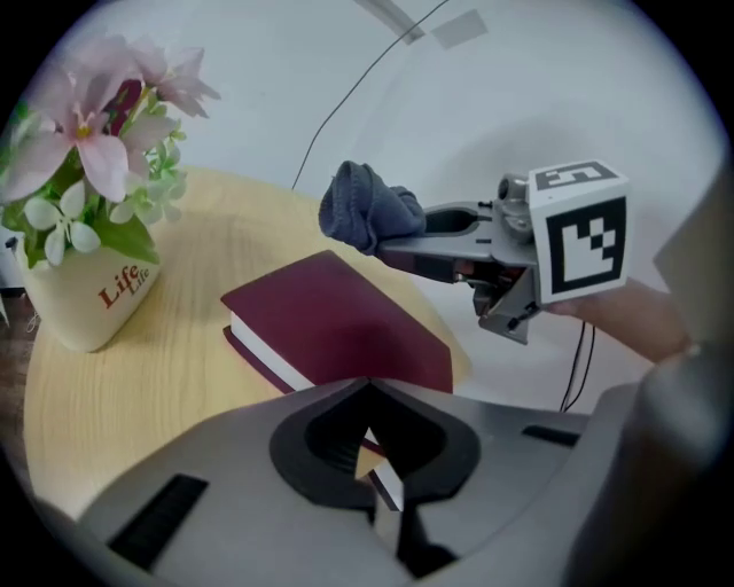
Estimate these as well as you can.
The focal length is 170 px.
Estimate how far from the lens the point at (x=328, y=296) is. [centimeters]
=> 16.6 cm
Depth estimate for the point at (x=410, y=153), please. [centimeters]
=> 45.0 cm
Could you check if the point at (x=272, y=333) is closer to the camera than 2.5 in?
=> no
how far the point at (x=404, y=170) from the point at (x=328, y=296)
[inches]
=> 20.5 in
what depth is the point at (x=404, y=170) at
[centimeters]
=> 47.3 cm
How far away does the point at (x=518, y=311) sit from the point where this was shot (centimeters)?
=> 10.0 cm
